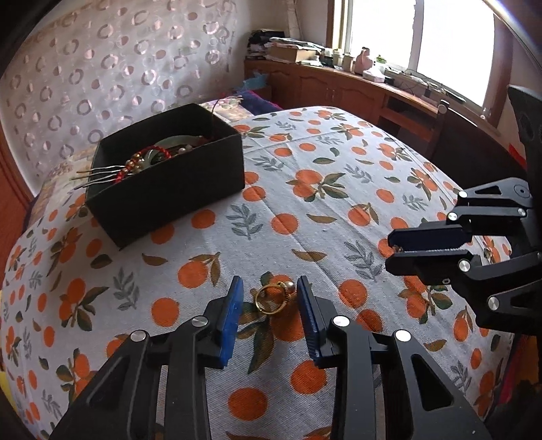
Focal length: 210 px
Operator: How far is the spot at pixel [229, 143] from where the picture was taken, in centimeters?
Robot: 14.2cm
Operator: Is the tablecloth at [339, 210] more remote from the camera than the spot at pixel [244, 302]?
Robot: Yes
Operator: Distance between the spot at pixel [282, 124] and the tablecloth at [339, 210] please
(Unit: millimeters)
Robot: 182mm
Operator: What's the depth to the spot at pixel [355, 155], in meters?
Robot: 0.236m
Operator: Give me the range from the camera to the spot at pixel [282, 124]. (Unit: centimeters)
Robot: 28.2cm
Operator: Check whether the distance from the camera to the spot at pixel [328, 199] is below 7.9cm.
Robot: No
